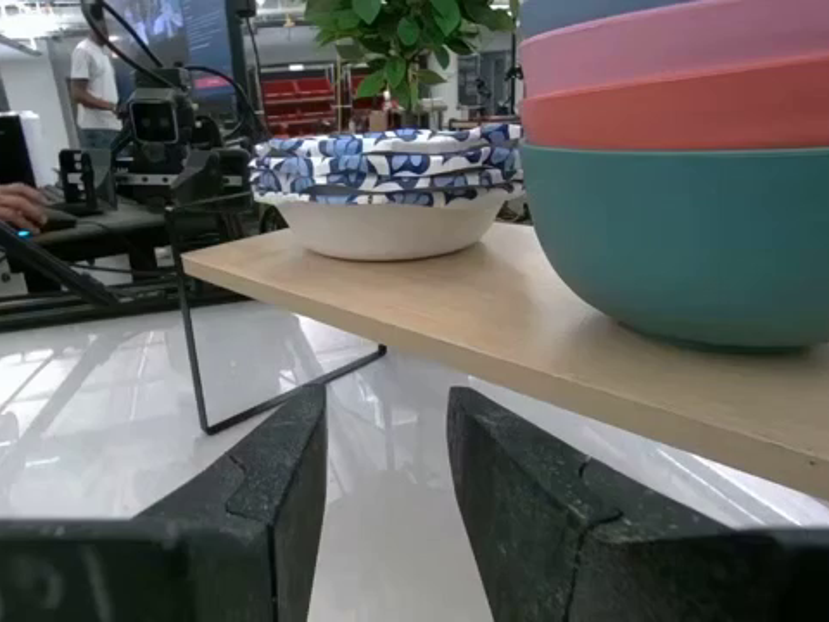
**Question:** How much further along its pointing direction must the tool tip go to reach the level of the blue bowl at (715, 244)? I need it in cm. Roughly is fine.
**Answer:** Roughly 6 centimeters.

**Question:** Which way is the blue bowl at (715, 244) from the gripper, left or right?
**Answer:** The answer is right.

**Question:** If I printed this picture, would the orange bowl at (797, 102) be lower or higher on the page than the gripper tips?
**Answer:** The orange bowl at (797, 102) is higher in the picture.

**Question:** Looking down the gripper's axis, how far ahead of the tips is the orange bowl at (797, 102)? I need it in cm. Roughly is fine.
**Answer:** It's 4 centimeters.

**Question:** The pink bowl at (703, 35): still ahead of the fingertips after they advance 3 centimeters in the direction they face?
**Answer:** yes

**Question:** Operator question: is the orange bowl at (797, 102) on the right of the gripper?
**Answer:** yes

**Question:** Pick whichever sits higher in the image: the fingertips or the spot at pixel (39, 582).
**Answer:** The fingertips are higher in the image.

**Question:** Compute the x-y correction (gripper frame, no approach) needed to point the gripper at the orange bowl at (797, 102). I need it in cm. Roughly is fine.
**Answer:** It's 10 centimeters right and 6 centimeters up in the gripper's frame.

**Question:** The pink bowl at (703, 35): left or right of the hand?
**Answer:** Easy: right.

